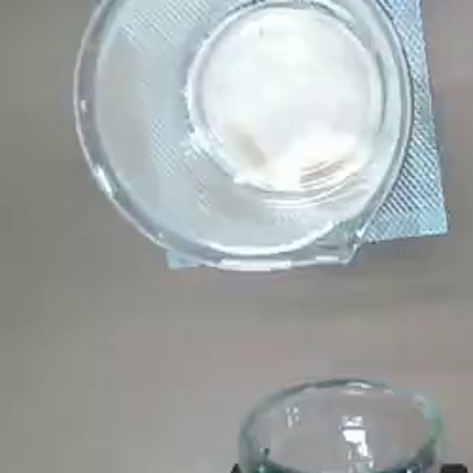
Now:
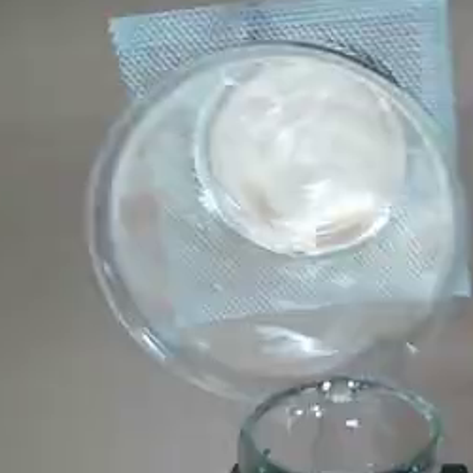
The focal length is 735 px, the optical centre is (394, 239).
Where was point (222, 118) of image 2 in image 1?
[211, 62]
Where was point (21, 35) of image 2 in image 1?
[37, 20]
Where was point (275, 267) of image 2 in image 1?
[262, 206]
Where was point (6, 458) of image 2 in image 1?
[17, 432]
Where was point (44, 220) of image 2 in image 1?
[56, 196]
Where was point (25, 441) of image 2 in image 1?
[35, 415]
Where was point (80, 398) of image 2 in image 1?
[88, 371]
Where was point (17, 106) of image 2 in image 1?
[33, 87]
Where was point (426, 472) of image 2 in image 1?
on the gripper
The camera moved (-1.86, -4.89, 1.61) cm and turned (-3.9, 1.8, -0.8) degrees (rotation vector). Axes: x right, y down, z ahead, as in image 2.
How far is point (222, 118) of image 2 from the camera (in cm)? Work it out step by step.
Same point in image 1: (211, 62)
Lens distortion: small
With the camera's turn undone = (211, 62) rotated by (3.9, -1.8, 0.8) degrees = (185, 4)
Shift in y = 4 - 118 = -114 px
Pixels from centre = 4 - 239 = -235 px
Depth = (focal length * move down - pixels from centre * move ahead) / shift = (735 * (-4.89) - (-235) * 1.61) / (-114) = (-3594.15 - (-378.35)) / (-114) = -3215.8 / (-114) = 28.2 cm
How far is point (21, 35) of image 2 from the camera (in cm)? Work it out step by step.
Same point in image 1: (37, 20)
Lens distortion: small
With the camera's turn undone = (37, 20) rotated by (3.9, -1.8, 0.8) degrees = (3, -45)
Shift in y = -45 - 35 = -80 px
Pixels from centre = -45 - 239 = -284 px
Depth = (focal length * move down - pixels from centre * move ahead) / shift = (735 * (-4.89) - (-284) * 1.61) / (-80) = (-3594.15 - (-457.24)) / (-80) = -3136.91 / (-80) = 39.2 cm
